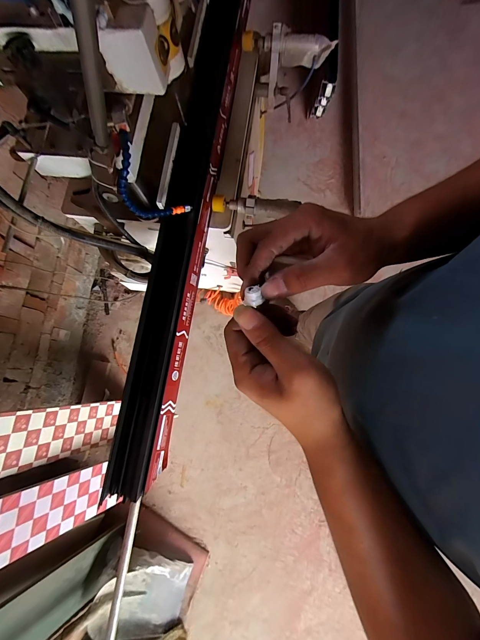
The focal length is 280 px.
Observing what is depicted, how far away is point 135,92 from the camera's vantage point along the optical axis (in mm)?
536

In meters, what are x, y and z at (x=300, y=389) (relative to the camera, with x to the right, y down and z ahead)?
(0.044, 0.052, 0.205)

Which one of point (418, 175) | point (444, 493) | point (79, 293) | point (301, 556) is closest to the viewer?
point (444, 493)

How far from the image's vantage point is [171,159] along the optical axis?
27.30 inches

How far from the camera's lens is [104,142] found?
0.439m

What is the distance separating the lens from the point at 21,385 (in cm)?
117.3

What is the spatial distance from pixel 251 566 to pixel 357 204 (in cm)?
197.3

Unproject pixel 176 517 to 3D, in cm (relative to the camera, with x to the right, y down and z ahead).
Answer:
(-30.2, 94.6, 132.8)

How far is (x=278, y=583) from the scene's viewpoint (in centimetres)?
125.4

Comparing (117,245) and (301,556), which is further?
(301,556)

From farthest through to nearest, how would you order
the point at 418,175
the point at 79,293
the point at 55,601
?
the point at 418,175
the point at 79,293
the point at 55,601

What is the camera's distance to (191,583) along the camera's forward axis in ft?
4.180

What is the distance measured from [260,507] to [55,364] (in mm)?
1196

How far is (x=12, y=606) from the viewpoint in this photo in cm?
87.2

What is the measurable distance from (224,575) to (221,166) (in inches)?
65.33

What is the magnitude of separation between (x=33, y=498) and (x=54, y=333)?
72.4 cm

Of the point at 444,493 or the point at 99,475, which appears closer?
the point at 444,493

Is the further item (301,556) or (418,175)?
(418,175)

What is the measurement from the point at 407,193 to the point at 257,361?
6.331ft

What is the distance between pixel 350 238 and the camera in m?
0.218

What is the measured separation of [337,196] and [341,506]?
1.762m

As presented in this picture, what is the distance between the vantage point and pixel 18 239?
1.110 m

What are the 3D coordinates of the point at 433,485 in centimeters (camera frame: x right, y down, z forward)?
(13.3, 11.4, 19.1)
